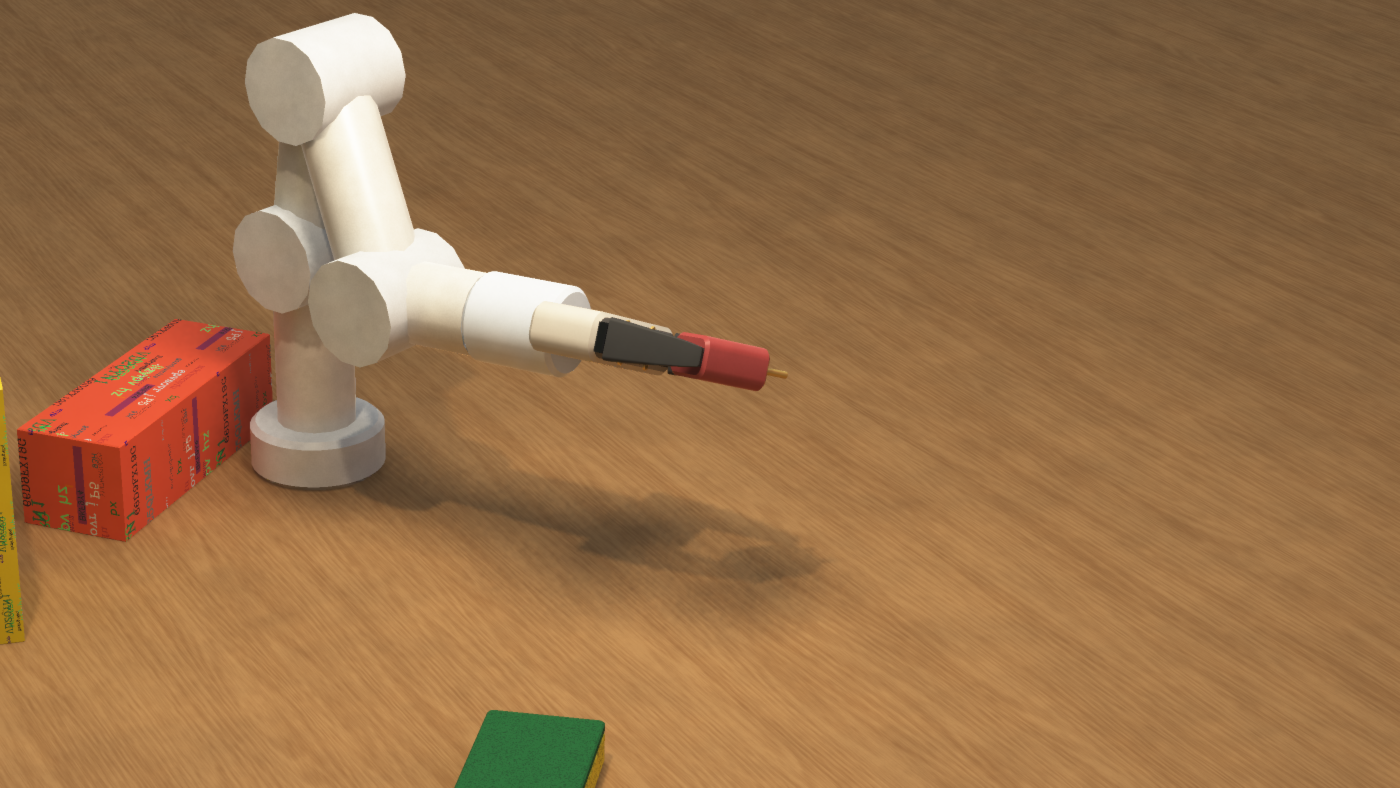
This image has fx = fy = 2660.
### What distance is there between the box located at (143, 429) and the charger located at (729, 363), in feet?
The direct distance between the box located at (143, 429) and the charger located at (729, 363) works out to 1.3 feet.

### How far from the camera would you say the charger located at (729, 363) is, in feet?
From the look of it, the charger located at (729, 363) is 5.1 feet from the camera.

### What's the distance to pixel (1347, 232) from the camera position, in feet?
Measured from the camera, pixel (1347, 232) is 7.5 feet away.

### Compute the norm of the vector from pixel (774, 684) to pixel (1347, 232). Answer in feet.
The straight-line distance between pixel (774, 684) and pixel (1347, 232) is 3.1 feet.

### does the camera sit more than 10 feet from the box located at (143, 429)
No.

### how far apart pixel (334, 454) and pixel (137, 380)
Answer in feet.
The straight-line distance between pixel (334, 454) and pixel (137, 380) is 0.5 feet.

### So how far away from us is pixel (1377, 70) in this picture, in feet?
Looking through the camera, pixel (1377, 70) is about 9.0 feet away.

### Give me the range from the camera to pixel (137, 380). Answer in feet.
From the look of it, pixel (137, 380) is 5.8 feet from the camera.

